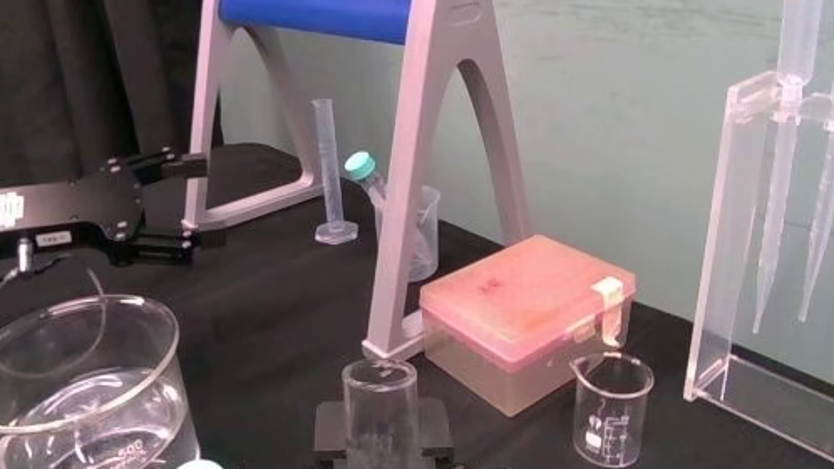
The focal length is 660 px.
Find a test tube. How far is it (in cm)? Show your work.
Pixel: (337, 230)
Edges: (333, 122), (336, 243)
Size in the image = √((336 − 333)² + (243 − 122)²) = 121 px
Real size ≈ 11.4 cm
Depth = focal length × real size ÷ size in the image = 660 × 11.4 ÷ 121 = 62.2 cm
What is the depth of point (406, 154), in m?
0.41
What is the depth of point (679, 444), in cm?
36.0
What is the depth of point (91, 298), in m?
0.32
